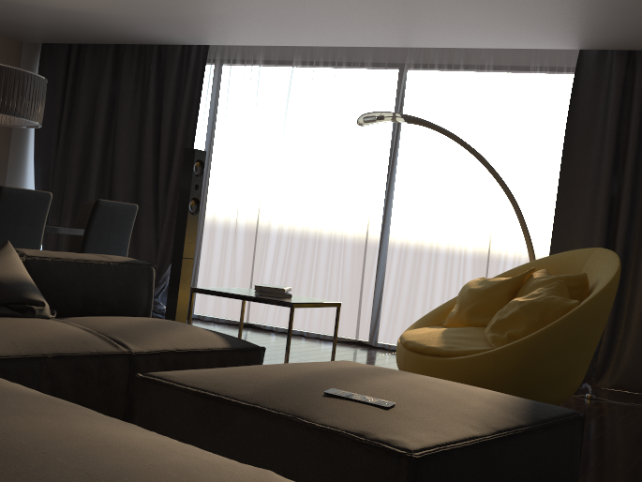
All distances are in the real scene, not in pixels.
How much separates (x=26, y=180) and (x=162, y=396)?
264 inches

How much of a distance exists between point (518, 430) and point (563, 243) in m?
4.03

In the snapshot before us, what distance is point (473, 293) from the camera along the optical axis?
4874 mm

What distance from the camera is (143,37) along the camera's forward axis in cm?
749

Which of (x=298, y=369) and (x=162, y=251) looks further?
(x=162, y=251)

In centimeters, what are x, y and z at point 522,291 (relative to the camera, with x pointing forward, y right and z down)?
(468, 116, 29)

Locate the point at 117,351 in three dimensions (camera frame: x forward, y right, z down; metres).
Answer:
(2.99, -0.72, 0.39)

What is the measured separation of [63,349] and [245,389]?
0.78 meters

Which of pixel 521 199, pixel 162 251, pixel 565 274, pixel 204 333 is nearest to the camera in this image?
pixel 204 333

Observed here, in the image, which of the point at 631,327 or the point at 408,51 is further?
the point at 408,51

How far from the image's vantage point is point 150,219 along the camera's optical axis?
7.99 meters

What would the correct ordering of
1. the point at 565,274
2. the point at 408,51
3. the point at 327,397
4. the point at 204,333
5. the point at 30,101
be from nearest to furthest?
the point at 327,397 < the point at 204,333 < the point at 565,274 < the point at 30,101 < the point at 408,51

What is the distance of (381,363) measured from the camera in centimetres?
622

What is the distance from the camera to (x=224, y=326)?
7.56 m

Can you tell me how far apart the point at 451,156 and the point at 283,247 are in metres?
1.76

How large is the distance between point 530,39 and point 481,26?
1.42 ft

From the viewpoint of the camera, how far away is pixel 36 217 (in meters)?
4.79

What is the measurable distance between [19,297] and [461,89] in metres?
4.67

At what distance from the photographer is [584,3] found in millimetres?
4965

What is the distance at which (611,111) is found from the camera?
5976mm

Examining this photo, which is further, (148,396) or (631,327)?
(631,327)

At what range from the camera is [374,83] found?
23.8 ft

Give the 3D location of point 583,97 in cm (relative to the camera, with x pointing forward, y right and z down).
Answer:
(614, 200, -109)
